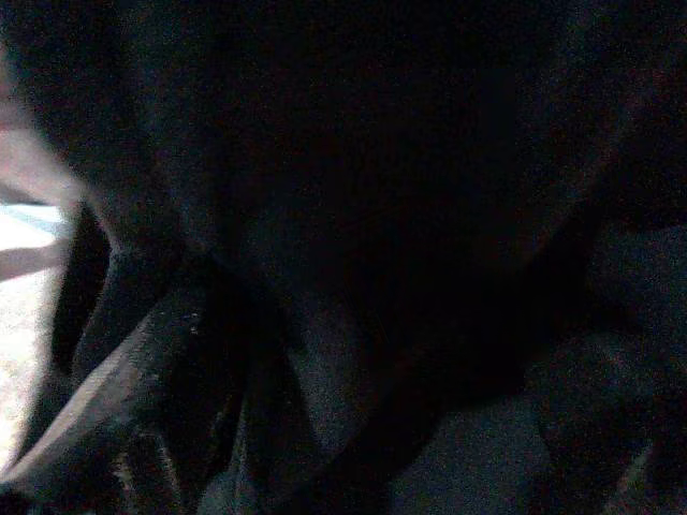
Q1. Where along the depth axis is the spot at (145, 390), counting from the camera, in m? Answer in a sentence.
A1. The spot at (145, 390) appears at a camera distance of 0.056 meters.

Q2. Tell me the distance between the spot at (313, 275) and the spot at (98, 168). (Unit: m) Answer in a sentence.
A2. Between the spot at (313, 275) and the spot at (98, 168), the distance is 0.036 meters.

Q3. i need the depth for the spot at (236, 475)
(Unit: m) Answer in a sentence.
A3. From the lens, the spot at (236, 475) is about 0.092 meters away.

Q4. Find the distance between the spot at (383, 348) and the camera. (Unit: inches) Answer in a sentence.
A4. The spot at (383, 348) sits 2.9 inches from the camera.

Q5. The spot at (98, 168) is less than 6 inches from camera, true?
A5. Yes.

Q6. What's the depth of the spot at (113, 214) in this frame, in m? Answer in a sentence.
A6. The camera is separated from the spot at (113, 214) by 0.073 meters.

